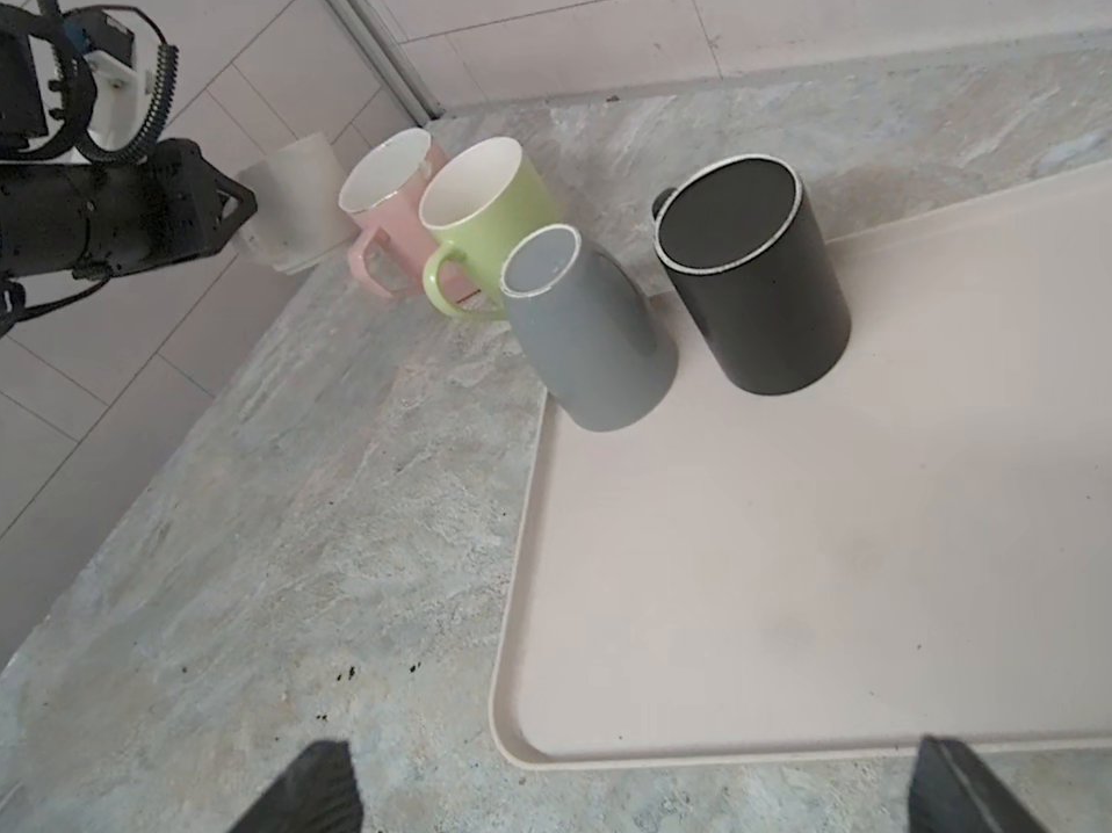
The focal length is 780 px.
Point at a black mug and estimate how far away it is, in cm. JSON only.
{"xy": [741, 248], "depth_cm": 37.3}
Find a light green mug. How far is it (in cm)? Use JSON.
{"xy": [500, 215], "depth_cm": 50.5}
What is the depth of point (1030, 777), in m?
0.284
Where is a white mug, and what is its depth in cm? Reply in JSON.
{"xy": [291, 234], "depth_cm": 56.8}
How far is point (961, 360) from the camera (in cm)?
39.6
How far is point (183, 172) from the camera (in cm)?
47.6
